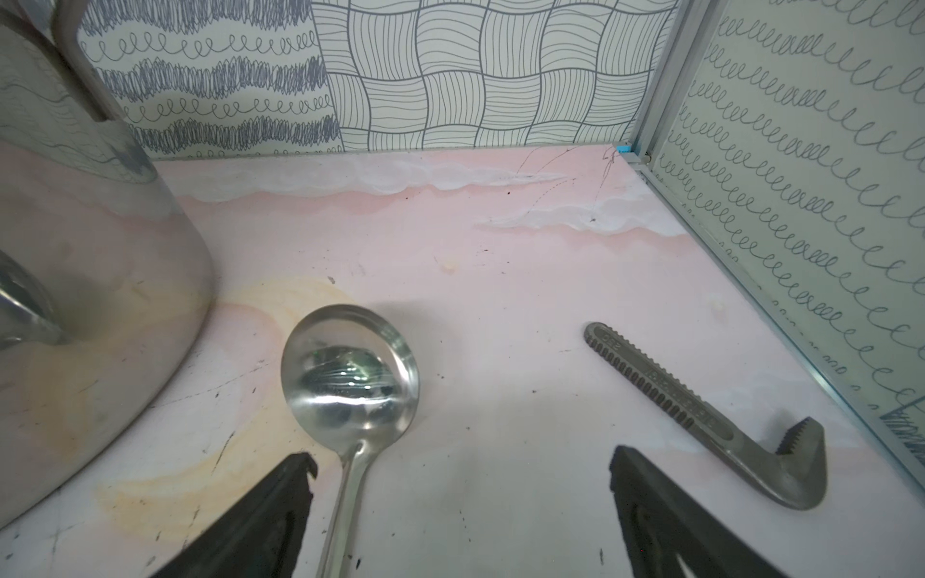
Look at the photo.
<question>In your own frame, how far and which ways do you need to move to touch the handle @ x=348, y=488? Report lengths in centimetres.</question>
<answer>left: 5.4 centimeters / down: 6.6 centimeters / forward: 3.6 centimeters</answer>
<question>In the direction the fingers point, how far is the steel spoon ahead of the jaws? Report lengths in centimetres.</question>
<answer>6.7 centimeters</answer>
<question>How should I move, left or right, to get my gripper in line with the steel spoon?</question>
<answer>left</answer>
